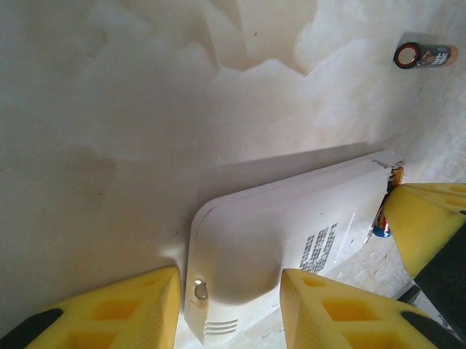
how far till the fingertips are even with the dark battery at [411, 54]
55 millimeters
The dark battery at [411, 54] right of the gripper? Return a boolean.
true
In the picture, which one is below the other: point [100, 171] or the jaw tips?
the jaw tips
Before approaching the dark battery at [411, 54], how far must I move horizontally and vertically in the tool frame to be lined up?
right by 72 millimeters and up by 66 millimeters
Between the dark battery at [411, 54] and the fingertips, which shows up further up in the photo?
the dark battery at [411, 54]
